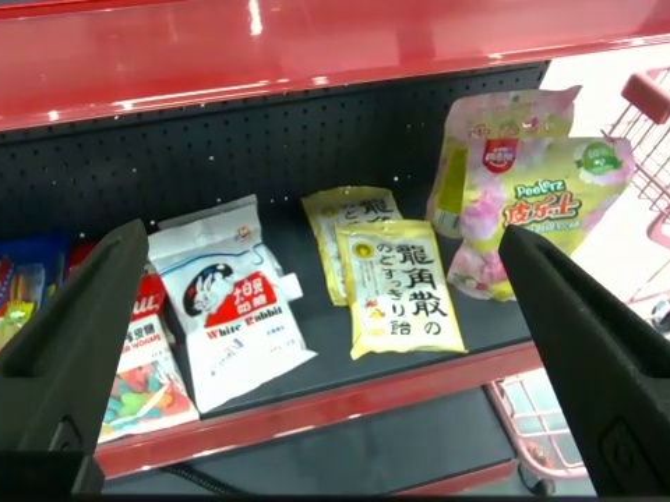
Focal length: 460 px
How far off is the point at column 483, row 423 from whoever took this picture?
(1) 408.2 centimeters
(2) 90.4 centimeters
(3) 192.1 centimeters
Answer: (2)
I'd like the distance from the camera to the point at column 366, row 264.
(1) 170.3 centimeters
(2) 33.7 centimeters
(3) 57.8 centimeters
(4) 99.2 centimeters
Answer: (3)
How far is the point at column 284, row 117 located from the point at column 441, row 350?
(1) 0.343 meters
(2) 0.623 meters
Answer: (1)
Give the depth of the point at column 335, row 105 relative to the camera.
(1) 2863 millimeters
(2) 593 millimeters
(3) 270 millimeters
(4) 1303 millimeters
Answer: (2)
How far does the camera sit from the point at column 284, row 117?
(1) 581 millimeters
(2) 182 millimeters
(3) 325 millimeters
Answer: (1)
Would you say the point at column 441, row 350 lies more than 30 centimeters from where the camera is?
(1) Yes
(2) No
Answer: (1)
